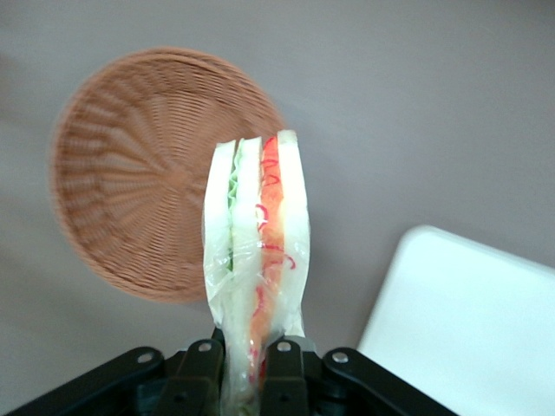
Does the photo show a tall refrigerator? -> No.
